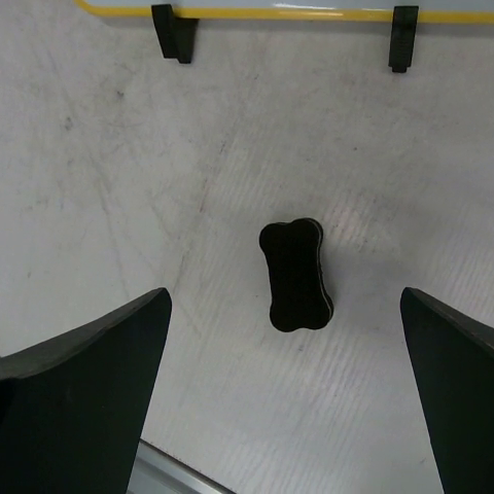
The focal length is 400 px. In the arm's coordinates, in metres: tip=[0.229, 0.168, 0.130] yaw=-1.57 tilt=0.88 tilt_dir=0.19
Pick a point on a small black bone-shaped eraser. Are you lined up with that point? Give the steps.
Small black bone-shaped eraser: at (289, 244)
Going straight down, the gripper lands at: (324, 275)
Error right in the picture ≈ -0.021 m
Error up in the picture ≈ 0.019 m
Picture right, in the arm's axes = (cos(yaw), sin(yaw)) = (cos(-1.57), sin(-1.57)) = (0.001, -1.000)
Picture up, in the arm's axes = (-sin(yaw), cos(yaw)) = (1.000, 0.001)
Move = error right · picture right + error up · picture up = -0.021 · (0.001, -1.000) + 0.019 · (1.000, 0.001) = (0.019, 0.021) m
Goal = tip + move = (0.229, 0.168) + (0.019, 0.021) = (0.248, 0.189) m
Distance to move = √(0.019² + 0.021²) = 0.028 m
Lined up (within 0.02 m)? 0.028 ≥ 0.02, so no
